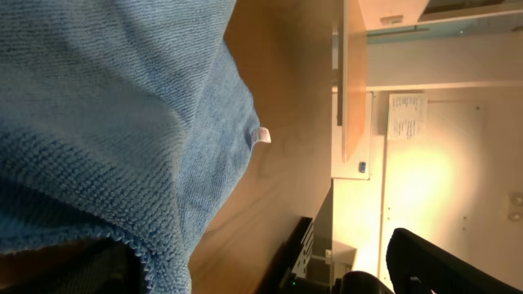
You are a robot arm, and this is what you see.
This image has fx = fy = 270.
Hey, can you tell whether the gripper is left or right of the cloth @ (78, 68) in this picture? right
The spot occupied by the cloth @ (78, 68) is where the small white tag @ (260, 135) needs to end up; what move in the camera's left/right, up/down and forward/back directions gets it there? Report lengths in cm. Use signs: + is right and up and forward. [-8.8, 2.6, -19.4]
